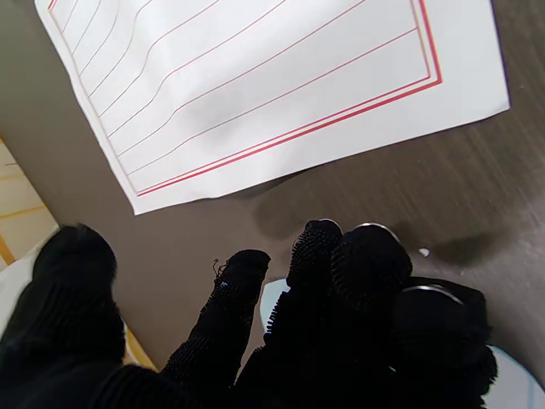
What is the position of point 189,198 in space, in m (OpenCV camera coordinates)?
(-0.055, -0.004, 0.204)

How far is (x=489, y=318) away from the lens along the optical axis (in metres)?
0.126

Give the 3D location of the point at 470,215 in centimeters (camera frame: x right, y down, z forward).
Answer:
(7.1, 0.4, 11.5)

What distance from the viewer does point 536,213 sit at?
104 mm

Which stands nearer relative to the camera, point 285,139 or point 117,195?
point 285,139

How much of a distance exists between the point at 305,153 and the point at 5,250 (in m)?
0.397

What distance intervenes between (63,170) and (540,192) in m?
0.370

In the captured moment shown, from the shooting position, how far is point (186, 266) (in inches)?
9.58

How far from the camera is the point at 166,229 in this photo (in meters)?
0.238

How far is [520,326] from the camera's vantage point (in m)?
0.120

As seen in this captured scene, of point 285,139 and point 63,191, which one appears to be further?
point 63,191

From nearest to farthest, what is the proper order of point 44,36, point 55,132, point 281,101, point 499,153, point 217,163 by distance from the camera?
1. point 499,153
2. point 281,101
3. point 217,163
4. point 44,36
5. point 55,132

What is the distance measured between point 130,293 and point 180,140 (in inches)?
9.10

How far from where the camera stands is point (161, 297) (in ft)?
0.957

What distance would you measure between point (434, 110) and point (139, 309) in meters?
0.344

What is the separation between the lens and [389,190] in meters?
0.129

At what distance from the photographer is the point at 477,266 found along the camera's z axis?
121 mm

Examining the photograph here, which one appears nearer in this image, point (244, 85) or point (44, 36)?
point (244, 85)

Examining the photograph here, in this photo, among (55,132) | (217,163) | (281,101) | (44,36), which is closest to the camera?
(281,101)

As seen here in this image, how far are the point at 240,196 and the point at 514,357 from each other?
0.465 feet

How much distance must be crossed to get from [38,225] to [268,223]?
36.6 centimetres

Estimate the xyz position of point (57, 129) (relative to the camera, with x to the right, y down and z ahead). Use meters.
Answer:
(-0.203, -0.071, 0.283)

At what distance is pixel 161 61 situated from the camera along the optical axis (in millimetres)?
168
